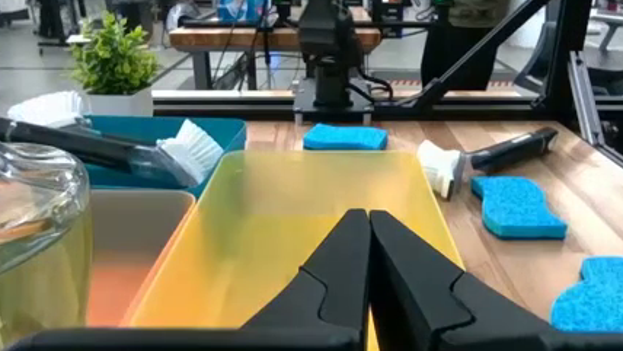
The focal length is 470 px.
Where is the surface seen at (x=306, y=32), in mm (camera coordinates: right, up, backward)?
(-7, 215, -701)

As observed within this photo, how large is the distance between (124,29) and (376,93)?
425mm

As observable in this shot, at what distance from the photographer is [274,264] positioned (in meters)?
0.426

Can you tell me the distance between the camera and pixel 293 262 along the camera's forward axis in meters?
0.429

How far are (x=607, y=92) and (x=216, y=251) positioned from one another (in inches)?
32.83

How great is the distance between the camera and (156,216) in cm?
42.5

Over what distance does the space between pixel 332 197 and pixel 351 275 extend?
1.356ft

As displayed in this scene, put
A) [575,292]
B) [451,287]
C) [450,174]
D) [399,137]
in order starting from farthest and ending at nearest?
1. [399,137]
2. [450,174]
3. [575,292]
4. [451,287]

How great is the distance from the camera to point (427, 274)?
74mm

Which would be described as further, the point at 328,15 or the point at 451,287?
the point at 328,15

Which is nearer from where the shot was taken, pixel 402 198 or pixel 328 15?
pixel 402 198

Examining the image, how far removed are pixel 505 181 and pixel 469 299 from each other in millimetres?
496

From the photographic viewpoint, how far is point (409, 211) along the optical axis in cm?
45.4

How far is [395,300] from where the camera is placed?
80mm

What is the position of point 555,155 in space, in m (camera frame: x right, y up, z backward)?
(0.345, 0.029, -0.650)

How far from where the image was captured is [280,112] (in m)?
0.818

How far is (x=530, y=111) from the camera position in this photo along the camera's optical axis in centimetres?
80.7

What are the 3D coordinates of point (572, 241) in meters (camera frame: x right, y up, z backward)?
(0.255, -0.064, -0.450)

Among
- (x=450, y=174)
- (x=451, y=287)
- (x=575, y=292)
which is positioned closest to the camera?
(x=451, y=287)

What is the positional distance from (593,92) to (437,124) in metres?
0.265

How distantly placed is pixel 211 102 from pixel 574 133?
62.7 cm

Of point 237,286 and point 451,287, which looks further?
point 237,286

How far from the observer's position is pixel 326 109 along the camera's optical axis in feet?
2.565
